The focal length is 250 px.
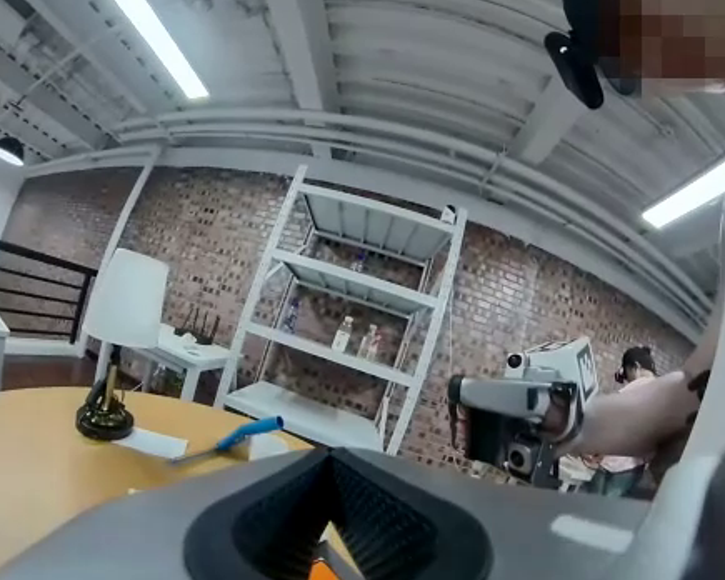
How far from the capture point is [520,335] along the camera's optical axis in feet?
6.172

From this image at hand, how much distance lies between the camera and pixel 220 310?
189.5cm

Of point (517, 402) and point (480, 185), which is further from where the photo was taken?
point (480, 185)

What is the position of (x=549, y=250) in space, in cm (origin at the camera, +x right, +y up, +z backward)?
(170.4, 39.5, -210.4)

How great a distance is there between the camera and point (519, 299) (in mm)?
1956

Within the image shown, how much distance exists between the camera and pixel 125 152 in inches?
86.30

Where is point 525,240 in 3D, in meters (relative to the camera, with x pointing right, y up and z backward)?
(1.458, 0.465, -2.118)

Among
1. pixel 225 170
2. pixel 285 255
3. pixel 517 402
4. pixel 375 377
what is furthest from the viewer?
pixel 225 170

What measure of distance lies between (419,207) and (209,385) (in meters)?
2.309

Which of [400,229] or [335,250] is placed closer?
[400,229]

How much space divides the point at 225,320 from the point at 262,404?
97.2cm

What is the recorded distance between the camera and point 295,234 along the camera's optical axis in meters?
2.057

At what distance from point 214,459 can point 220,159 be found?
9.285ft

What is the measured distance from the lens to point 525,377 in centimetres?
22.9

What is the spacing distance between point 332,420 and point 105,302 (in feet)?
4.355

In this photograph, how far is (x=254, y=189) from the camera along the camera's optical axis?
7.144 feet

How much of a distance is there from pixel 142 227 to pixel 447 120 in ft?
10.061

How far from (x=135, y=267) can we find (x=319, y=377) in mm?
1567

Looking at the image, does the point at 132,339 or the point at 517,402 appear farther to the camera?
the point at 132,339

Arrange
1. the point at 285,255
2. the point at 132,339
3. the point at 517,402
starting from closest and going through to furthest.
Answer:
1. the point at 517,402
2. the point at 132,339
3. the point at 285,255

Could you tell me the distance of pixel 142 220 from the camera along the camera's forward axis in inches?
82.82

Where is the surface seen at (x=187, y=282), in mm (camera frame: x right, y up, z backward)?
(-1567, 110, -1949)

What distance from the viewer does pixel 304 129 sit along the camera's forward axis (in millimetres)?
1918
